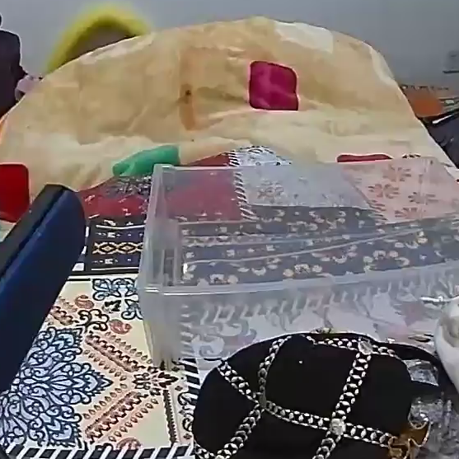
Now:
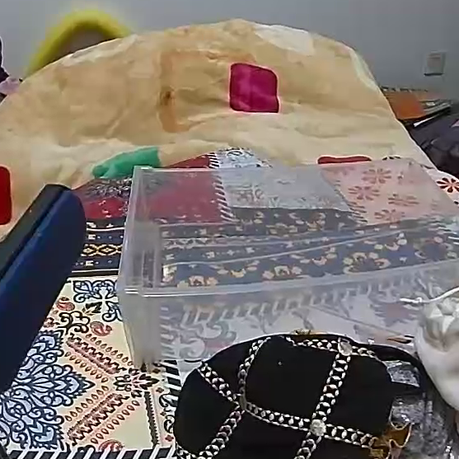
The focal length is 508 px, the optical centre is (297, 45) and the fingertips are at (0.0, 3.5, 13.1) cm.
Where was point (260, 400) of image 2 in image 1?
[280, 399]
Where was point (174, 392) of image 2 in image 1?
[193, 391]
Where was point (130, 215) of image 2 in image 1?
[150, 213]
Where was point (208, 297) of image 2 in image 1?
[228, 296]
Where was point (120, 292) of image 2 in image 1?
[140, 290]
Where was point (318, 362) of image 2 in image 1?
[338, 361]
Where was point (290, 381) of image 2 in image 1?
[310, 379]
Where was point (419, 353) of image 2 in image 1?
[438, 352]
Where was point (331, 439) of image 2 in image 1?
[350, 438]
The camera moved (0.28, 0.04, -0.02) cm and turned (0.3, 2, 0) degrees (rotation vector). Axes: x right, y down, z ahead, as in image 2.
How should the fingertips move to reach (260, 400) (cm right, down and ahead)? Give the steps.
Match in image 1: (280, 399)
Lens distortion: too large to triangulate
Depth ~ 20.8 cm
Right of the camera ~ -1.8 cm
Down from the camera ~ 17.8 cm
Offset = (right, down, depth) - fingertips = (-1.8, 17.8, 20.8) - (0.0, 3.5, 13.1) = (-1.8, 14.3, 7.7) cm
Would the fingertips close on that exact spot? no
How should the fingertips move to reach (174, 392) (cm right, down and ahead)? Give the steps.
Match in image 1: (193, 391)
Lens distortion: too large to triangulate
Depth ~ 26.4 cm
Right of the camera ~ -7.9 cm
Down from the camera ~ 22.4 cm
Offset = (right, down, depth) - fingertips = (-7.9, 22.4, 26.4) - (0.0, 3.5, 13.1) = (-7.9, 18.9, 13.3) cm
Would the fingertips close on that exact spot? no
